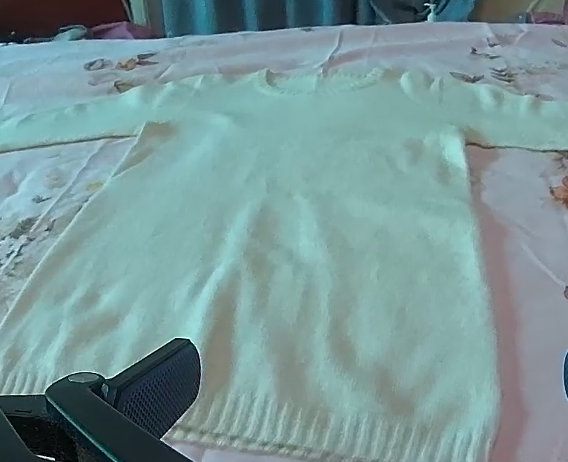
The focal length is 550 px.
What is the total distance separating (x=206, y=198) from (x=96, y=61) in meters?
0.493

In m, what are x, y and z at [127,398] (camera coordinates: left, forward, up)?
(0.031, 0.102, -0.032)

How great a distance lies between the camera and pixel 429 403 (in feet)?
1.005

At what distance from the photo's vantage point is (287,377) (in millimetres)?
335

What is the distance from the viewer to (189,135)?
0.624 meters

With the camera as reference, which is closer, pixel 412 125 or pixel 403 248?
pixel 403 248

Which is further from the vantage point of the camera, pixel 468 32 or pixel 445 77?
pixel 468 32

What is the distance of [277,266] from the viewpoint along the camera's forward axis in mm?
421

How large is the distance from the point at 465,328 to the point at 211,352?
0.552ft

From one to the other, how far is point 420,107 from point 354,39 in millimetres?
272

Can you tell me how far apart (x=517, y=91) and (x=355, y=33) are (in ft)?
1.011

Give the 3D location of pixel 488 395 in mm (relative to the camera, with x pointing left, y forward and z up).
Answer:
(-118, 302, -99)

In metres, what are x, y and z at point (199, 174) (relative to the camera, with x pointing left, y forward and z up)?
(0.086, 0.552, 0.056)

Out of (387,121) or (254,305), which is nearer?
(254,305)

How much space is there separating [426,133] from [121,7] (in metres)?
1.820

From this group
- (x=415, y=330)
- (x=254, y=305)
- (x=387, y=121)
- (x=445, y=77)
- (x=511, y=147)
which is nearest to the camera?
(x=415, y=330)

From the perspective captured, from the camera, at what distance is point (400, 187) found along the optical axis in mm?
498

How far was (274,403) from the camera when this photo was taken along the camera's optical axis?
320 millimetres

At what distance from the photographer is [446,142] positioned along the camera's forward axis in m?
0.552

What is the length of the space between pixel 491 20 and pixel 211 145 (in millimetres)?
1620

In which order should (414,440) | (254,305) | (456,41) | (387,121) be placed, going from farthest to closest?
(456,41), (387,121), (254,305), (414,440)

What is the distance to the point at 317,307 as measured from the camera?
382mm

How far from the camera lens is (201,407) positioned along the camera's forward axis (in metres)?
0.323
